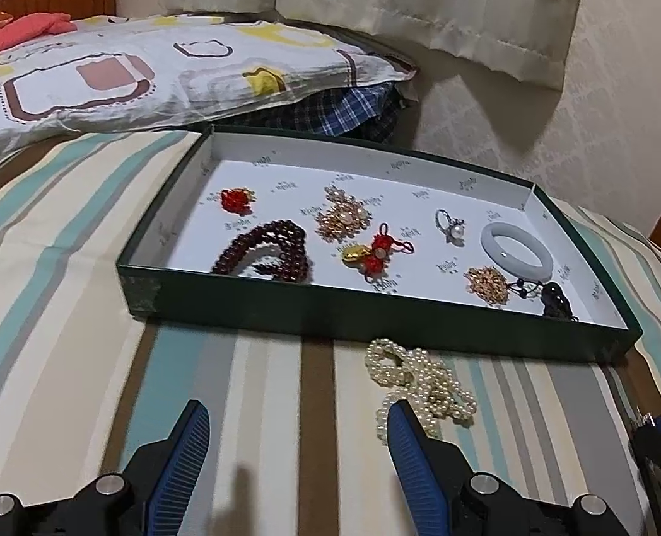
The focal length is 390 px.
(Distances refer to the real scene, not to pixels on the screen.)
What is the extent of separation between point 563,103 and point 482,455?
0.866m

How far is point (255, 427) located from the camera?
6.01 inches

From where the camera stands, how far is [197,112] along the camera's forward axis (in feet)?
1.904

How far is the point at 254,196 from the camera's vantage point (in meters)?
0.298

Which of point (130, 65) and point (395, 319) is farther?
point (130, 65)

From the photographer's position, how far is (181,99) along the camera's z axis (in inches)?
22.03

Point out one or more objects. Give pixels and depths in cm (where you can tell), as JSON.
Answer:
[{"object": "pearl strand", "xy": [419, 376]}, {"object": "green tray", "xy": [362, 319], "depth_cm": 18.7}]

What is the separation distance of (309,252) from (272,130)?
0.145 m

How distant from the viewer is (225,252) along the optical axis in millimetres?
220

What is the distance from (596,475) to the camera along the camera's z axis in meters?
0.154

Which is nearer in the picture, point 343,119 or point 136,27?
point 343,119

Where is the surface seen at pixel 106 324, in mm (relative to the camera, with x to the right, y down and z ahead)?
(-116, 27, 177)

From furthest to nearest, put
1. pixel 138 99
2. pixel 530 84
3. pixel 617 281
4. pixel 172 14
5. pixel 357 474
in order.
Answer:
pixel 172 14 → pixel 530 84 → pixel 138 99 → pixel 617 281 → pixel 357 474

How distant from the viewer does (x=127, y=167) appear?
12.37 inches

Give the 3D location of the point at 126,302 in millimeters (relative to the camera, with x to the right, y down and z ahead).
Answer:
(-103, 16, 177)

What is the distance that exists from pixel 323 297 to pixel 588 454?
17.5 cm

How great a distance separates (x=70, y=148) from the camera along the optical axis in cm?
35.4

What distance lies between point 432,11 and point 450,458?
0.990 metres
